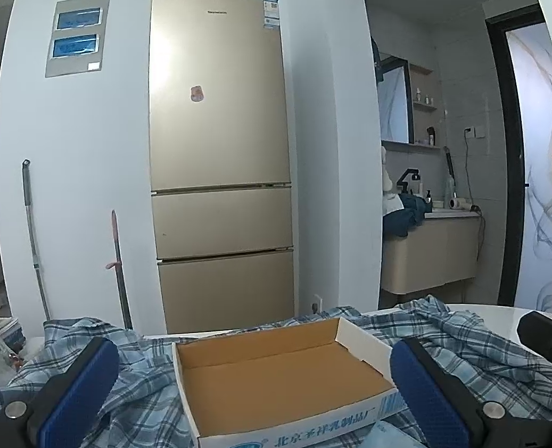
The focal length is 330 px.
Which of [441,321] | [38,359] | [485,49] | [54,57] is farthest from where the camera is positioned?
[485,49]

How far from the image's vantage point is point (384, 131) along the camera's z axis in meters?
2.12

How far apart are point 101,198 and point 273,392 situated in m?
1.47

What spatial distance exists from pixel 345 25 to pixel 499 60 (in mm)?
1163

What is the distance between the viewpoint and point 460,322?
40.1cm

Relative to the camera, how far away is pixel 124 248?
153.2 cm

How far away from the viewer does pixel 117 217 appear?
150.7 centimetres

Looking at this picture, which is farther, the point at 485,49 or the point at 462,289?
the point at 462,289

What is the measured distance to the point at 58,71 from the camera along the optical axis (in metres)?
1.31

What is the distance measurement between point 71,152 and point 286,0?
1.53 metres

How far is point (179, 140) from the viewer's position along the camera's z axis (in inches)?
43.43

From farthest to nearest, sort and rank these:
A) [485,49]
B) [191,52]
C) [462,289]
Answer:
1. [462,289]
2. [485,49]
3. [191,52]

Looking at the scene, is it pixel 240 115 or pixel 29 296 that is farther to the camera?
pixel 29 296

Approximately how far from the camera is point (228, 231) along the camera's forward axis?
3.921 ft

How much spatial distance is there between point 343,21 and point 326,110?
1.572 ft

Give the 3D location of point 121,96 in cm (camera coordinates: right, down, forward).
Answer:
(-77.6, -66.5, 144.8)

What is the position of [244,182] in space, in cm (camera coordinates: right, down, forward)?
(-11.6, -15.2, 119.6)

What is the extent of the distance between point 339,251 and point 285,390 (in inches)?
45.24

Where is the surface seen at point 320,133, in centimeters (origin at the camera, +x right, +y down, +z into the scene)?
(21.7, -44.1, 154.3)

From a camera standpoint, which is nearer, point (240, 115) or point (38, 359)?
point (38, 359)

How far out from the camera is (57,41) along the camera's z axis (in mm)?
1278

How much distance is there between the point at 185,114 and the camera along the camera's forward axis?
109.9cm

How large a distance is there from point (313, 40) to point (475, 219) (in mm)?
1349
